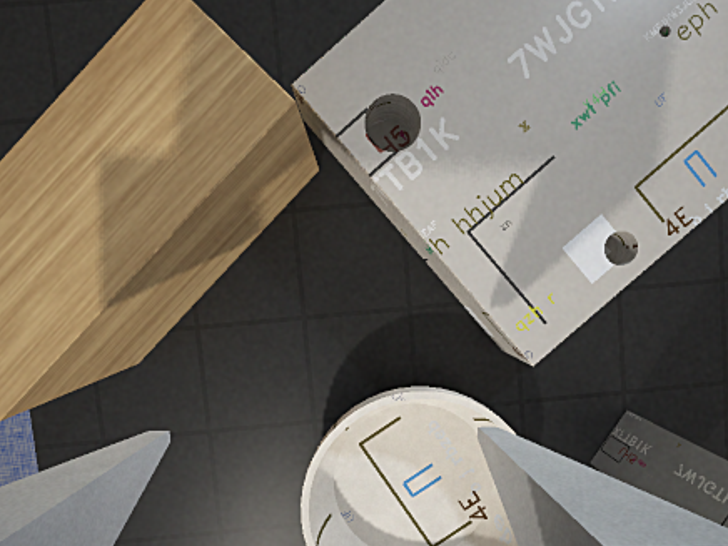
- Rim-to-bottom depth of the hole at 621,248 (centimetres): 1.3
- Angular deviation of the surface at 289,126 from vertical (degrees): 0
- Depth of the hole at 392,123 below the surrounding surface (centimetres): 2.8
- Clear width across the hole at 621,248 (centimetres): 1.5
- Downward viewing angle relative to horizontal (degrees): 89
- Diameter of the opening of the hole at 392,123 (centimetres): 2.4
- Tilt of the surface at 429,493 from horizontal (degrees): 0
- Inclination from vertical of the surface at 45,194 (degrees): 90
